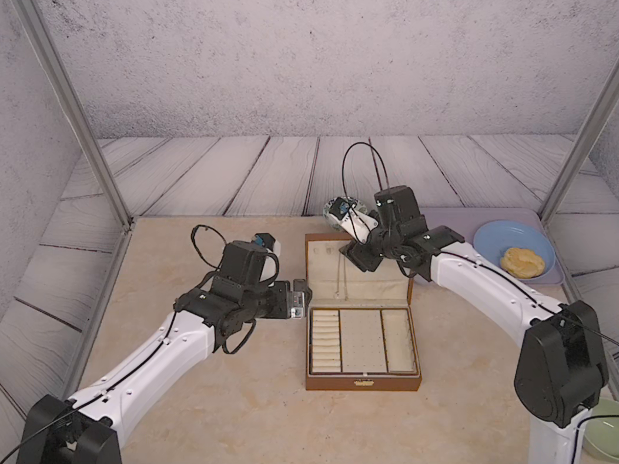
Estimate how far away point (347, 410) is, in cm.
89.3
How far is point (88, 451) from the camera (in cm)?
40.8
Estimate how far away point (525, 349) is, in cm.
51.6
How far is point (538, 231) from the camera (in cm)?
118.1
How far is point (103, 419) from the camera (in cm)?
43.6
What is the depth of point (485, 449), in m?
0.84
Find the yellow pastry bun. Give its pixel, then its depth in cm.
(519, 262), 108.3 cm
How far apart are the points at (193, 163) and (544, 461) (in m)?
0.96
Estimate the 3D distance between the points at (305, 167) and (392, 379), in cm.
56.7
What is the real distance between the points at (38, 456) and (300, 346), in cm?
60.2
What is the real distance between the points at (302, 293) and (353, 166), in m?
0.50
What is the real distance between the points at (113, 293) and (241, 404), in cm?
44.4
